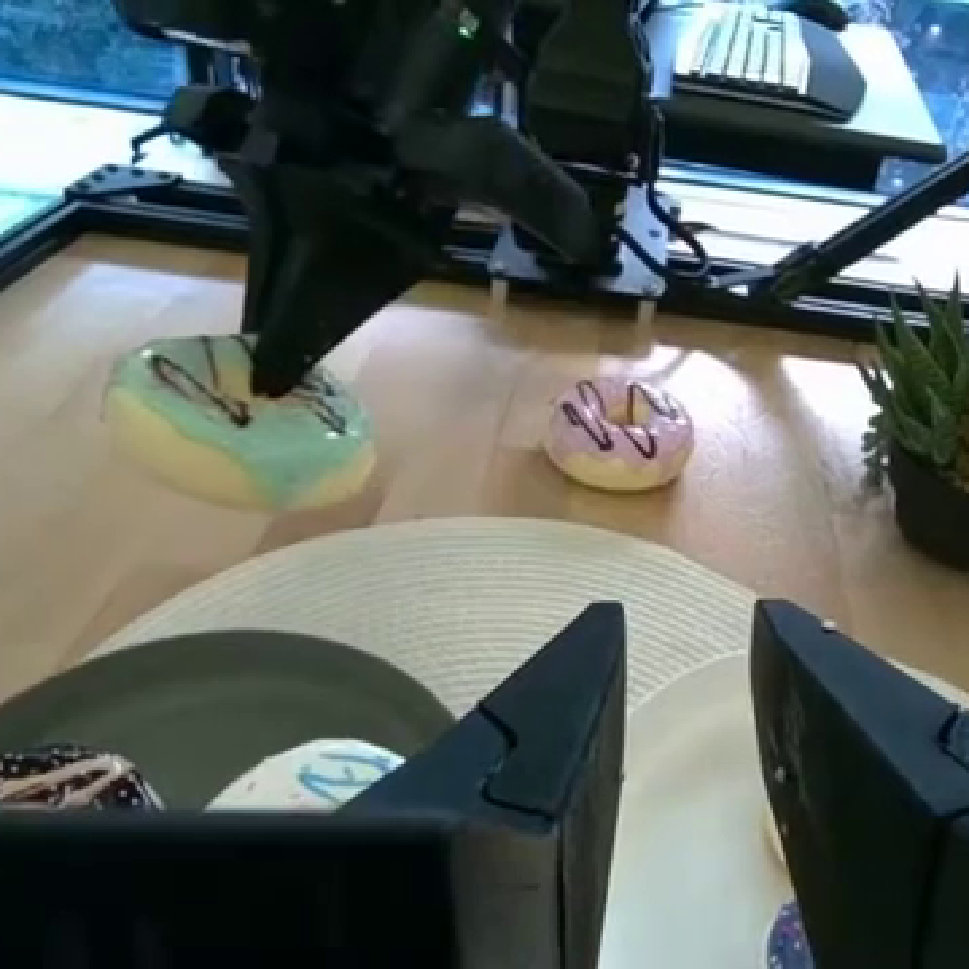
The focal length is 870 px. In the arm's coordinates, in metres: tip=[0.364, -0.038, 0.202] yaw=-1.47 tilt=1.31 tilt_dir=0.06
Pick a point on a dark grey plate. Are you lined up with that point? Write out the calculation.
Dark grey plate: pixel (195, 703)
Where the gripper would land, going straight down: below the image
Gap right in the image ≈ -0.143 m
Gap up in the image ≈ 0.143 m
Image right, in the arm's axes = (cos(yaw), sin(yaw)) = (cos(-1.47), sin(-1.47)) = (0.101, -0.995)
Image up, in the arm's axes = (-sin(yaw), cos(yaw)) = (0.995, 0.101)
Move = gap right × image right + gap up × image up = -0.143 × (0.101, -0.995) + 0.143 × (0.995, 0.101) = (0.128, 0.157) m
Goal = tip + move = (0.364, -0.038) + (0.128, 0.157) = (0.492, 0.119) m
Distance to move = √(0.128² + 0.157²) = 0.203 m
Lined up (within 0.02 m)? 0.203 ≥ 0.02, so no
